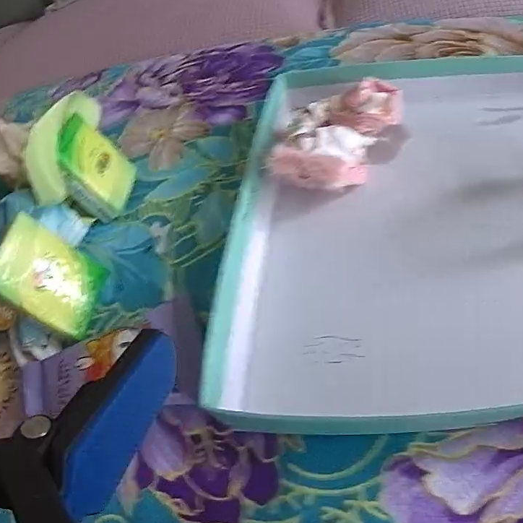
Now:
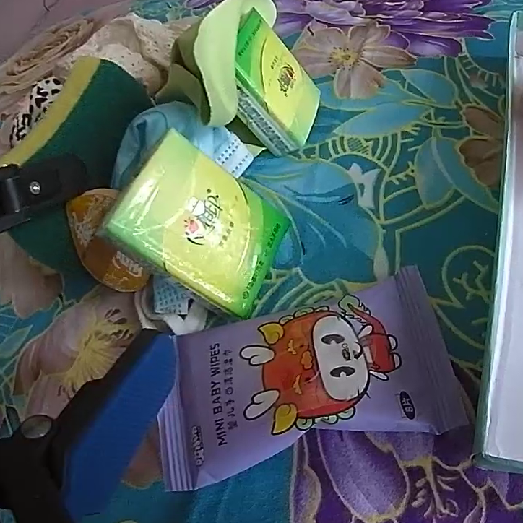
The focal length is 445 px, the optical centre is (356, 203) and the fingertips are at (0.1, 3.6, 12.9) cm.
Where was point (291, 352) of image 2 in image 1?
[102, 357]
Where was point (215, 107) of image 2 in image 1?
[45, 193]
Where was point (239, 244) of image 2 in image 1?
[72, 289]
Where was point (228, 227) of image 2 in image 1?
[63, 278]
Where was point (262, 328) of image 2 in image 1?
[88, 344]
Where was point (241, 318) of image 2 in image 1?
[78, 341]
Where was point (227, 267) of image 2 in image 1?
[65, 306]
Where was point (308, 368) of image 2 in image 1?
[109, 365]
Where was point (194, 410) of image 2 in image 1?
[49, 406]
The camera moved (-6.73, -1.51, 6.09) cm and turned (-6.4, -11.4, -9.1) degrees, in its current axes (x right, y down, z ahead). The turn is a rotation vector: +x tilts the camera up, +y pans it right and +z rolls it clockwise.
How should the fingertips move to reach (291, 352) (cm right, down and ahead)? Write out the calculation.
In image 1: (102, 357)
Lens distortion: too large to triangulate
Depth by eye ≈ 13.8 cm
Right of the camera ≈ -2.1 cm
Down from the camera ≈ 4.9 cm
Offset = (right, down, depth) − fingertips = (-2.1, 4.9, 13.8) − (0.1, 3.6, 12.9) = (-2.2, 1.3, 0.9) cm
If I closed now, would that point be between the fingertips? maybe
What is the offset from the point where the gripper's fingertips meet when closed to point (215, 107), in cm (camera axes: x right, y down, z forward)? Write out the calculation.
In image 1: (45, 193)
Lens distortion: too large to triangulate
Depth by eye ≈ 16.3 cm
Right of the camera ≈ -5.4 cm
Down from the camera ≈ -3.7 cm
Offset = (right, down, depth) − fingertips = (-5.4, -3.7, 16.3) − (0.1, 3.6, 12.9) = (-5.5, -7.3, 3.4) cm
If I closed now, would that point be between the fingertips? no
